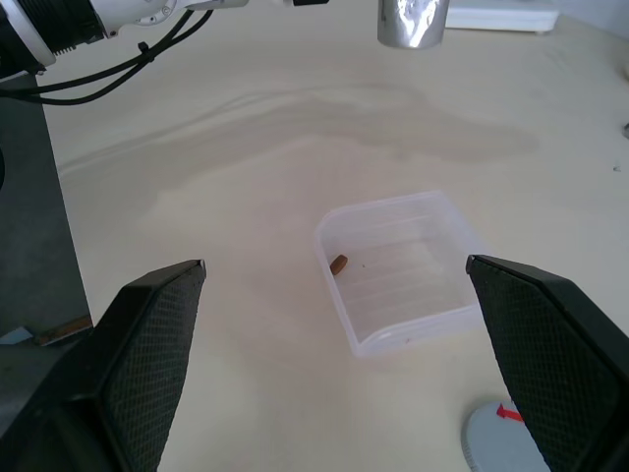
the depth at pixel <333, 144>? 39.2 cm.
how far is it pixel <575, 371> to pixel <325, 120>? 38.4 cm.
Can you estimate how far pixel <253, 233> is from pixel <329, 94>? 22.2 cm.
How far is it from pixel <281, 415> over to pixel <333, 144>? 26.4 cm.
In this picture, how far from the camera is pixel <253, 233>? 31.1 cm.
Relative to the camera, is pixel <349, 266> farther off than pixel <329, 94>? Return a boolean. False
